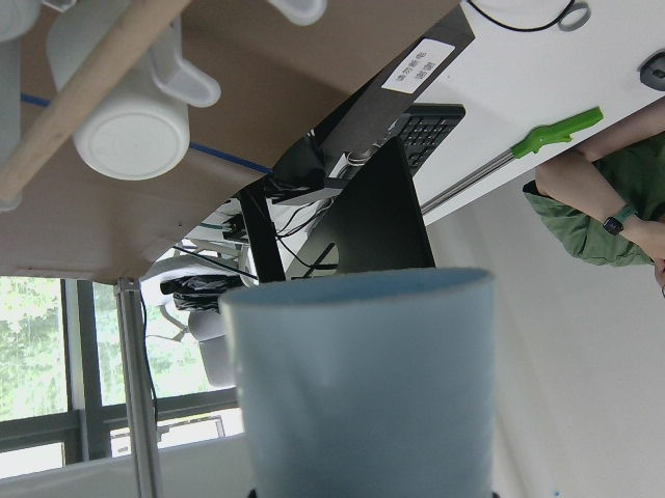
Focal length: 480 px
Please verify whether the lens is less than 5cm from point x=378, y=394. No
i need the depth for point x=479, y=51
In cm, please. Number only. 65.8
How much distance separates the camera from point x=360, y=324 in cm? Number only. 8.0
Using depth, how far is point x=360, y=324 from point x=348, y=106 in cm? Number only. 54.7
